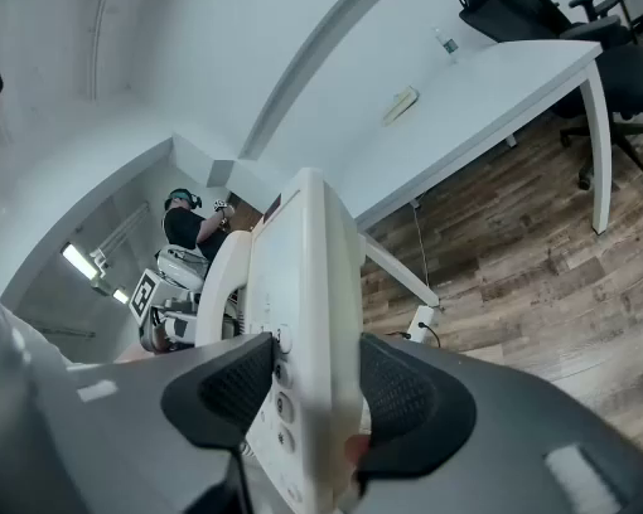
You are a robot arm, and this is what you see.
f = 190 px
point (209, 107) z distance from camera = 124.7 cm.
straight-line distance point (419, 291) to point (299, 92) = 160.5 cm.
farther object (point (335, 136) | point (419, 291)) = Point (335, 136).
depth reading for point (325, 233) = 10.0 cm.
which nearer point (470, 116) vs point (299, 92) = Point (470, 116).
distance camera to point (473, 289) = 81.3 cm.
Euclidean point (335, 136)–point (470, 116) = 121.4 cm.
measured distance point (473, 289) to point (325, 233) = 105.8 cm.
